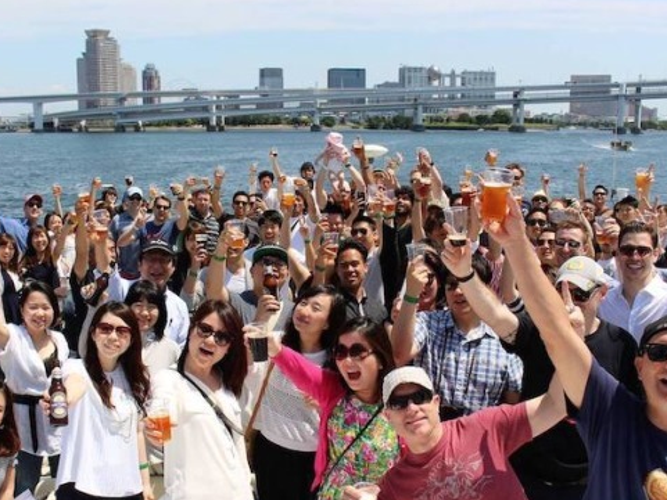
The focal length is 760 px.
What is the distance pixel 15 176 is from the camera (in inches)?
1454

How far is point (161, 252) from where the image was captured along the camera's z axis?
4.47 m

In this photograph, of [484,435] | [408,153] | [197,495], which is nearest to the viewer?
[484,435]

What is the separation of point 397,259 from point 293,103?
75524 millimetres

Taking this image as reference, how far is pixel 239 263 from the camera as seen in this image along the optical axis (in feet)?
16.2

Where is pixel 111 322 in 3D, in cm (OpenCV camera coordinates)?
(-88, 29, 298)

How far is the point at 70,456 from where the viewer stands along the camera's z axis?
2.91 metres

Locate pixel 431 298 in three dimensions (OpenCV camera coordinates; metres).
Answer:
(0.50, 0.25, 3.92)

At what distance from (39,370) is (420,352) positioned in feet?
6.00

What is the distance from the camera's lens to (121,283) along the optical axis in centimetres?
459

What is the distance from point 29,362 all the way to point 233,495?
1362 mm

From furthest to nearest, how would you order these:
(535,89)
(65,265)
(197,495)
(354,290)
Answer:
1. (535,89)
2. (65,265)
3. (354,290)
4. (197,495)

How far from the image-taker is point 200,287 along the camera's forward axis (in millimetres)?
4817

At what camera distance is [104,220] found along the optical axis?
5.06 m

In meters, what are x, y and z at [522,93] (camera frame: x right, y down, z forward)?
(18.57, -15.46, 76.59)

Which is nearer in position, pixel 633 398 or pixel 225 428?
pixel 633 398

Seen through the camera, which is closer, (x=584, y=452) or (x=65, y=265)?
(x=584, y=452)

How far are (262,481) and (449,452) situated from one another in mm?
1261

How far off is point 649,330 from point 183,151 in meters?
57.3

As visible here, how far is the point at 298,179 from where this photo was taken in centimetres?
774

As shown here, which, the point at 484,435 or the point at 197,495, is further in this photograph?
the point at 197,495

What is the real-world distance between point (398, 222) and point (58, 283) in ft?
9.27

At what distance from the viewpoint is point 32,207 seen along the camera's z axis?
7182mm
